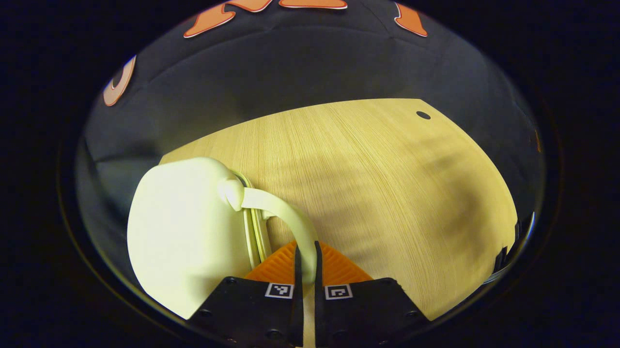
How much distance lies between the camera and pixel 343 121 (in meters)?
0.386

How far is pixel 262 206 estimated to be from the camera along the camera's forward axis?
13.9 centimetres

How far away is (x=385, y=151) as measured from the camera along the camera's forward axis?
311 millimetres

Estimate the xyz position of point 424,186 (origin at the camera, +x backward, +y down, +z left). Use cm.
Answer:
(-25.0, 2.1, -23.2)

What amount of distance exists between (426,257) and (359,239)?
0.407 feet

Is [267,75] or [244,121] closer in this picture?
[267,75]

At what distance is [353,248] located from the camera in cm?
19.3

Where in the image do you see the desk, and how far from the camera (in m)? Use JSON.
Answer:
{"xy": [387, 193], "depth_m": 0.253}

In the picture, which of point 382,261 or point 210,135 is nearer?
point 382,261

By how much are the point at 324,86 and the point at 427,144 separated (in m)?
0.336

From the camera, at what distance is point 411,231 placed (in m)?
0.198

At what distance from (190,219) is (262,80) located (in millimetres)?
401

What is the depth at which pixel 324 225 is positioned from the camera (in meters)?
0.222

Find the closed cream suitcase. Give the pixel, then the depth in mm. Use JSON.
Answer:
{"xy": [186, 232], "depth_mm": 108}

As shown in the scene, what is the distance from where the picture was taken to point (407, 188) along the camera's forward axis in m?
0.254

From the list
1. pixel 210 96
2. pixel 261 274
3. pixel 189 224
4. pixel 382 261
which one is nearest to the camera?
pixel 261 274

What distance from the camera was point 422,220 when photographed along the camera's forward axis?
208mm

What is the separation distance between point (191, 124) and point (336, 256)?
52.8cm

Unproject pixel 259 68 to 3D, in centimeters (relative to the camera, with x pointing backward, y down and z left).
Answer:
(-29.0, -31.9, 12.8)
